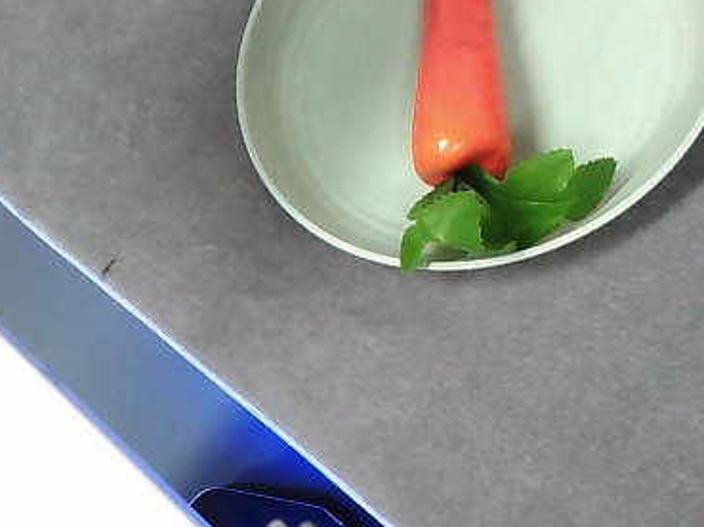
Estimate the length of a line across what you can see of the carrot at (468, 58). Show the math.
True span ≈ 3.0 cm
Opposite edges: (422, 58), (498, 58)
Span in the image = 498 − 422 = 76 px
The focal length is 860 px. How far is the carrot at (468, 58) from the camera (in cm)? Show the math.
Distance = focal length × true span / span in the image = 860 × 3.0 / 76 = 33.9 cm
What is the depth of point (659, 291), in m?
0.330
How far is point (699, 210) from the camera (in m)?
0.333
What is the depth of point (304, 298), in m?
0.374
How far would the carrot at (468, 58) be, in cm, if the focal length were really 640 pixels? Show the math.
Distance = focal length × true span / span in the image = 640 × 3.0 / 76 = 25.3 cm
